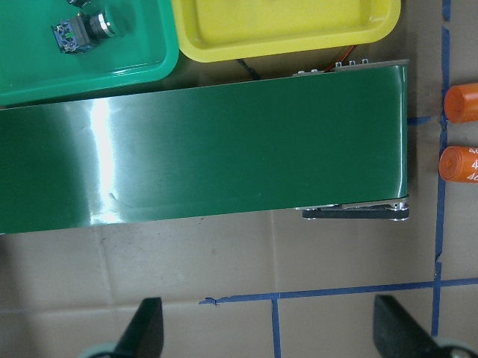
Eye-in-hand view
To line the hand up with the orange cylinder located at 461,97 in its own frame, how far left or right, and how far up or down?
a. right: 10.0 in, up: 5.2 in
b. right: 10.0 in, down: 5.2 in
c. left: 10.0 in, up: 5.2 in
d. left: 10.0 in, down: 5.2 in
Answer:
a
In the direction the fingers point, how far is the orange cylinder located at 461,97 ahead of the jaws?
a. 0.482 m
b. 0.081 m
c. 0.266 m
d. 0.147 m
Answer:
c
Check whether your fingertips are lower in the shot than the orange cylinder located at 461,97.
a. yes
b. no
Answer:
a
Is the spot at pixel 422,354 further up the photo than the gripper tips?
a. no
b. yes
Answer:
a
